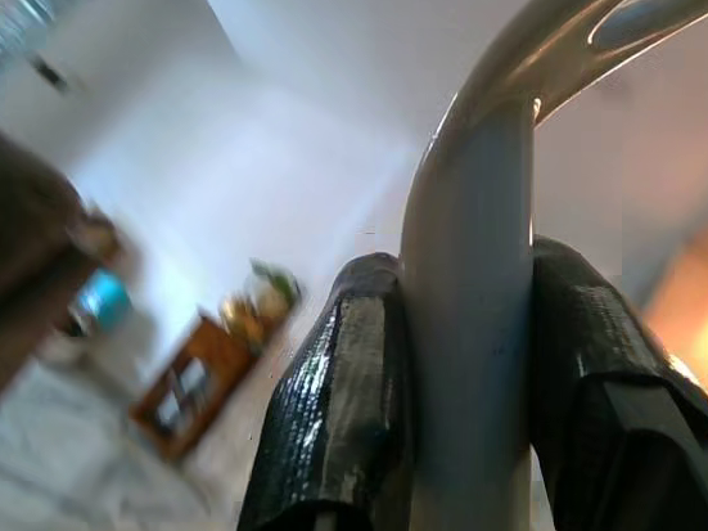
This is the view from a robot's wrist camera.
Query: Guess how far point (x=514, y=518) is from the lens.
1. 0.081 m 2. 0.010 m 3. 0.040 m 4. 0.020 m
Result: 1.
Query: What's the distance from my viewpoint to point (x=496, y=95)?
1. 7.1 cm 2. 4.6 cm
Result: 1.
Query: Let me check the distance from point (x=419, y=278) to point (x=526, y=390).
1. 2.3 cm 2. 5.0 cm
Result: 1.
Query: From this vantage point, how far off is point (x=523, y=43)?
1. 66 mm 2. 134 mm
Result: 1.
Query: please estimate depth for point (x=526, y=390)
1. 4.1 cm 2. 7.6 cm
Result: 2.
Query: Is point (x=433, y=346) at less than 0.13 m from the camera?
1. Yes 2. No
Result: 1.
